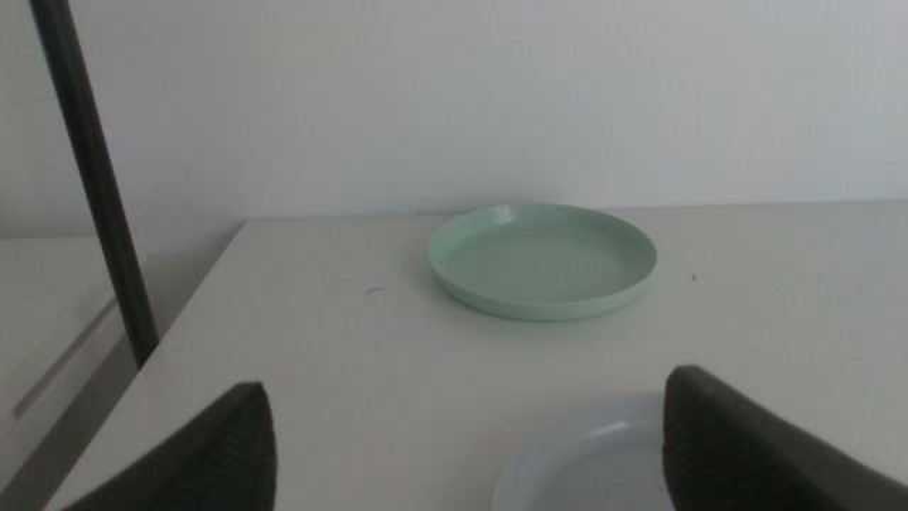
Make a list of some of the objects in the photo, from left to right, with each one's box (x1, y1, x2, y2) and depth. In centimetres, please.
1. black metal pole: [30, 0, 159, 368], 35.6 cm
2. green plate: [427, 204, 657, 321], 55.0 cm
3. white plate: [492, 393, 674, 511], 34.2 cm

